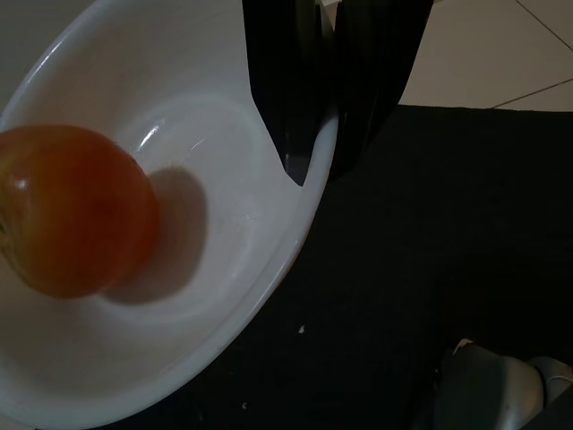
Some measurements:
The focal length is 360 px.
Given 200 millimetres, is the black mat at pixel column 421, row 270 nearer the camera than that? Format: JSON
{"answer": false}
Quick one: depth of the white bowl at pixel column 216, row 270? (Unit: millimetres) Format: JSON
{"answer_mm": 128}
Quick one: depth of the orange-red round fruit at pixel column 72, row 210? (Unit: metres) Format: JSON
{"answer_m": 0.112}
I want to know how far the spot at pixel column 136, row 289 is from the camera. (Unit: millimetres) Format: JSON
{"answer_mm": 139}
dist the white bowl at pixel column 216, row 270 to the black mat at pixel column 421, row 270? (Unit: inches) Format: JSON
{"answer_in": 13.5}
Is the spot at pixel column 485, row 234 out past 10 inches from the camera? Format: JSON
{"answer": true}
